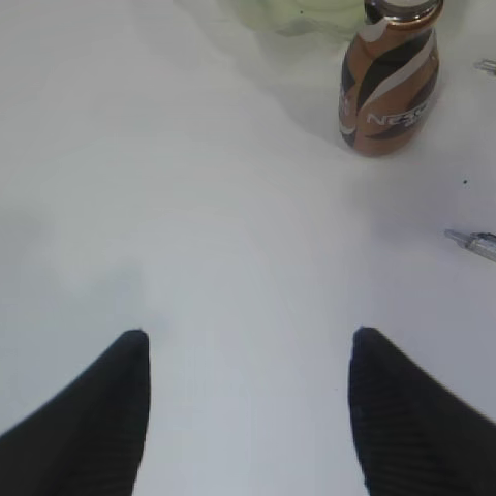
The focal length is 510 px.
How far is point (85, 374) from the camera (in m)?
0.095
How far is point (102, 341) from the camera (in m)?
0.366
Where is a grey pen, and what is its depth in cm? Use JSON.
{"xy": [488, 245], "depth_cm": 33.6}
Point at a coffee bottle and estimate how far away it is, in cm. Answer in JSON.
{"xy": [391, 61], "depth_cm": 27.0}
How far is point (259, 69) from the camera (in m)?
0.406
